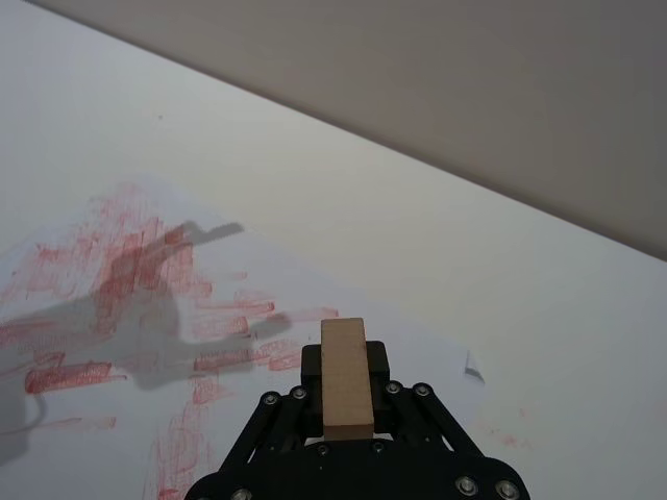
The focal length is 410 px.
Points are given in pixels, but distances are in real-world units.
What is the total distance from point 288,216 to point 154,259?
102mm

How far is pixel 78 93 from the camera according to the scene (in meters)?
0.395

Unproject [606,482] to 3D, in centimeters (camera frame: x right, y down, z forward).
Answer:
(14.5, 12.5, 21.8)

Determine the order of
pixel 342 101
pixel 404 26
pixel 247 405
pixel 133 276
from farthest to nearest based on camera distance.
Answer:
pixel 342 101 > pixel 404 26 > pixel 133 276 > pixel 247 405

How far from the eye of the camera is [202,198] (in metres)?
0.327

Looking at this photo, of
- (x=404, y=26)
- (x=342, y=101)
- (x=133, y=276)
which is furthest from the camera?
(x=342, y=101)

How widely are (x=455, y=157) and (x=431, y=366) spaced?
202 mm

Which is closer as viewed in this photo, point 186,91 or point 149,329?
point 149,329

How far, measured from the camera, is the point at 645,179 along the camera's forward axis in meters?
0.292

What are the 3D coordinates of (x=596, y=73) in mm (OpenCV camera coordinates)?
(178, -121, 277)

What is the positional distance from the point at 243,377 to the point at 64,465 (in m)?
0.104

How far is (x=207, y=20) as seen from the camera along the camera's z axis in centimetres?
41.9

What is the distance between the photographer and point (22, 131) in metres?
0.360

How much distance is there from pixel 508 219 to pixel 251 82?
308 millimetres

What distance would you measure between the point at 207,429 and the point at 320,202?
18.1 cm

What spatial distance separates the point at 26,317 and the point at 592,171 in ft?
1.359

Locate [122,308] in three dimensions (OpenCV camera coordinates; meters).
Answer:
(-0.140, 0.039, 0.267)

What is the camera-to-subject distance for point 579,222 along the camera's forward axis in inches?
13.18

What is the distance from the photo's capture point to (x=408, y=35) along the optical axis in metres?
0.337

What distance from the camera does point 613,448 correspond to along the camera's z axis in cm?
22.7

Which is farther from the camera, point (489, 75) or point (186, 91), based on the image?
point (186, 91)

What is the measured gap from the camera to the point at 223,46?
436 millimetres

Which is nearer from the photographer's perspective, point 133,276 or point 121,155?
point 133,276
